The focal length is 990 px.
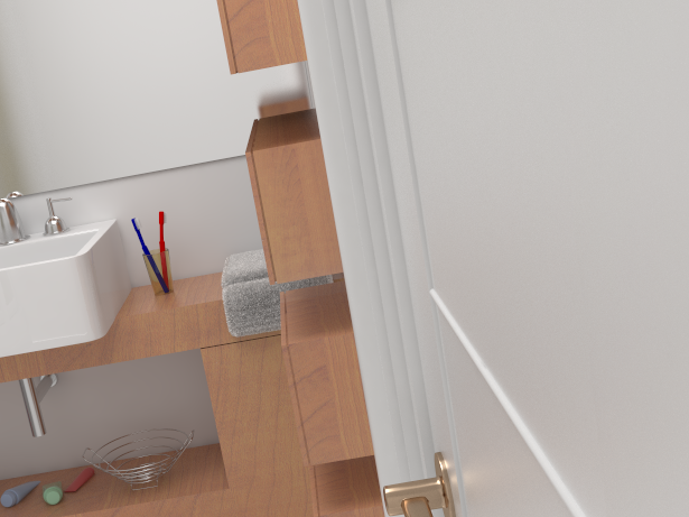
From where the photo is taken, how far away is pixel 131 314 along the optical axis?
8.65 ft

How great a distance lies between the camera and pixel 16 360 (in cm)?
263

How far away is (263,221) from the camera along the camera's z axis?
70.3 inches

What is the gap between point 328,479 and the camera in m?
2.06

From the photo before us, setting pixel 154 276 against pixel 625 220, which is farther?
pixel 154 276

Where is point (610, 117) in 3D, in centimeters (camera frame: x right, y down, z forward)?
(6, -3, 25)

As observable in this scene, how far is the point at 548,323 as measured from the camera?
1.21 feet

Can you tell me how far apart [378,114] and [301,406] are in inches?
44.0

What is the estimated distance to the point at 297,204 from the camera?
5.84 feet

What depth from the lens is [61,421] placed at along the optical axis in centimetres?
305

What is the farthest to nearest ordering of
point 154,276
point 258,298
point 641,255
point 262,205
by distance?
point 154,276 → point 258,298 → point 262,205 → point 641,255

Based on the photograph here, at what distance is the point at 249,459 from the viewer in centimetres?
273

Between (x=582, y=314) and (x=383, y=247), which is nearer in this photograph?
(x=582, y=314)

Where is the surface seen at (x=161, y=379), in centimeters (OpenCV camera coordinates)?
(-57, 38, 304)

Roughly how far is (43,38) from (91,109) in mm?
237

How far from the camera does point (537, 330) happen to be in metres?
0.39

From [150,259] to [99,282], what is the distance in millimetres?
280

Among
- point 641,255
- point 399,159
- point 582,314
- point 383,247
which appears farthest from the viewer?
point 383,247

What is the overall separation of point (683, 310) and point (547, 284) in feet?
0.45

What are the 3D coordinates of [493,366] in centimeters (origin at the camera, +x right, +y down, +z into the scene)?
(7, 5, 51)

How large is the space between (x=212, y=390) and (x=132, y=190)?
67 cm

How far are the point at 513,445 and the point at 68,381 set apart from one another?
8.91 ft

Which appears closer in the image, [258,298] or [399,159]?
[399,159]
